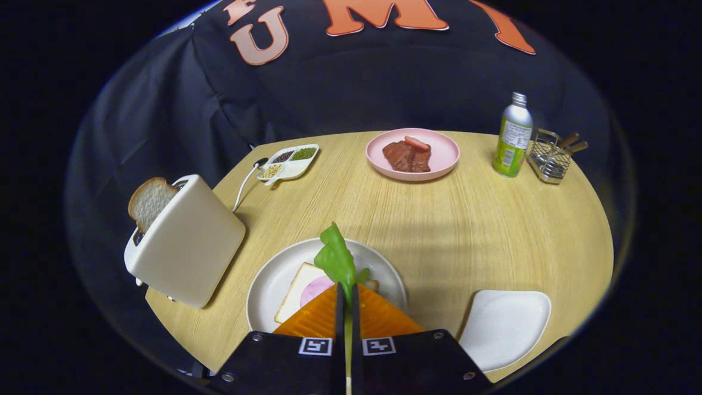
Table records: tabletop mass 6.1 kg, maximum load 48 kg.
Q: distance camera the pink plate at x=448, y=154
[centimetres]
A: About 39.5 cm.
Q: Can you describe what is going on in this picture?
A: A gripper holds a green leaf over a plate with a partly made sandwich, on a wooden table with other food and kitchen items.
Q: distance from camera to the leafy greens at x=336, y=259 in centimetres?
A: About 15.4 cm.
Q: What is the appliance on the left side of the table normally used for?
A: Browning slices of bread.
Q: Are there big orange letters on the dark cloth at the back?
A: Yes, there are.
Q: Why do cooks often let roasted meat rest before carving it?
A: Resting helps the meat keep more of its juices when it is cut.
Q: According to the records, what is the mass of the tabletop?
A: The tabletop's mass is 6.1 kg.
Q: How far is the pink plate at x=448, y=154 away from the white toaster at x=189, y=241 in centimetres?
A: About 53.1 cm.
